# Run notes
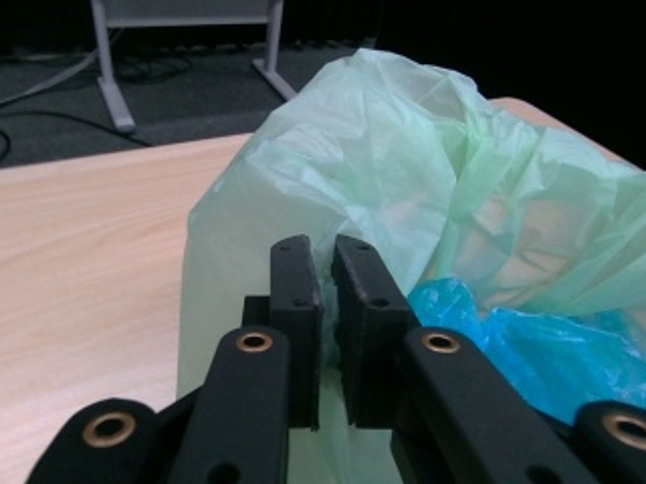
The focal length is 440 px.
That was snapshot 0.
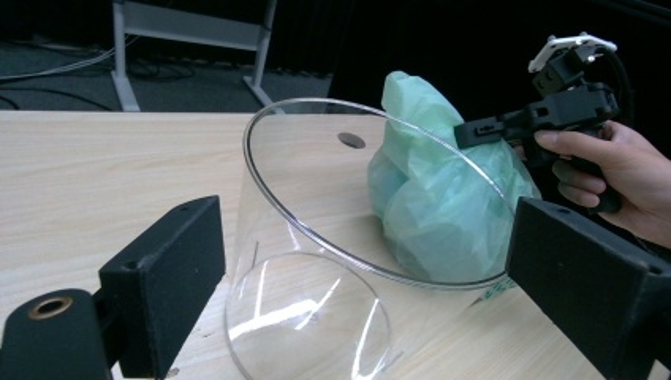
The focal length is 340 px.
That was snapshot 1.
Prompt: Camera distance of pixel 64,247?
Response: 26.4 centimetres

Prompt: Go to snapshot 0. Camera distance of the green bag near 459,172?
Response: 18.3 centimetres

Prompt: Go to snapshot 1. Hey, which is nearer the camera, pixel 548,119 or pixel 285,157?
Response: pixel 285,157

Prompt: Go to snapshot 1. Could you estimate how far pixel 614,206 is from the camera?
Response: 29.5 centimetres

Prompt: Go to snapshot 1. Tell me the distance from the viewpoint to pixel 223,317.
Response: 26.3 centimetres

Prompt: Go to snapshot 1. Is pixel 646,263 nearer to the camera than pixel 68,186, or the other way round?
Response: pixel 646,263

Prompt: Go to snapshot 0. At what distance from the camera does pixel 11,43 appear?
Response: 176.9 centimetres

